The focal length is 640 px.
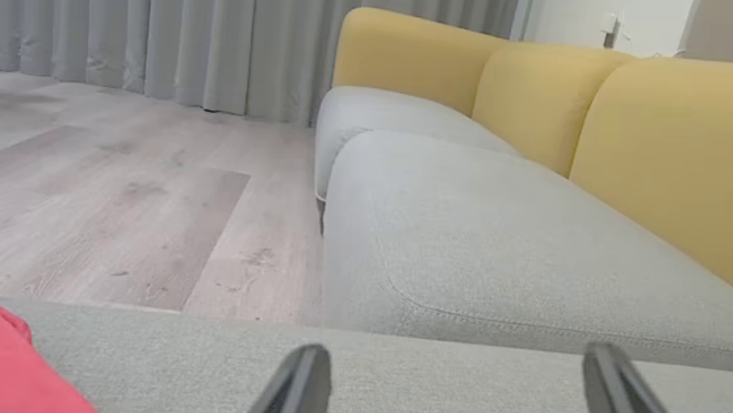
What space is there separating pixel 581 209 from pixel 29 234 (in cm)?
120.1

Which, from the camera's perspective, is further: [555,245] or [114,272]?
[114,272]

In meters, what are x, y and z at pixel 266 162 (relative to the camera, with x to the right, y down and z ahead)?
(-0.391, -0.165, 2.696)

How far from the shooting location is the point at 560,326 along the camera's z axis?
0.633 metres

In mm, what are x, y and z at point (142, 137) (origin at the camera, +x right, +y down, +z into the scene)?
(-859, -254, 2693)

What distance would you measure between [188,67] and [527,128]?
7.250 ft

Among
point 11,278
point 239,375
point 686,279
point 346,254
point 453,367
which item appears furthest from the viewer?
point 11,278

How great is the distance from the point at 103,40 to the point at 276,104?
0.915 metres

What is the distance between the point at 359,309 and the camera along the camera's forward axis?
70.6 centimetres

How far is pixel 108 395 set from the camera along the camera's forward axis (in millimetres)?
317

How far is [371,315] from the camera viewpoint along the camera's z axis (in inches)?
26.62

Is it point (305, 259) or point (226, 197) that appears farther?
point (226, 197)

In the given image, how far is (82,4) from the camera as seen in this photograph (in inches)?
143.35

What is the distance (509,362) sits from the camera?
432mm

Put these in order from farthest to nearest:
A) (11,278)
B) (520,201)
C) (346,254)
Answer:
1. (11,278)
2. (520,201)
3. (346,254)

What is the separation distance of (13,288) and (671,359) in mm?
1147

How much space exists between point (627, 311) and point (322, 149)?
1.459 metres

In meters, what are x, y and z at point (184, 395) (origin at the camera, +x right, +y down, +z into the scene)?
(-0.091, 0.095, 0.325)

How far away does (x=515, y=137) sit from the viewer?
2.171m

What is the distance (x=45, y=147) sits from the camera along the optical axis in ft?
7.490

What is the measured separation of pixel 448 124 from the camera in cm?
208.4

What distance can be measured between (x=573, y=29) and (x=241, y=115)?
183.4cm

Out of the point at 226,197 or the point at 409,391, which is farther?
the point at 226,197
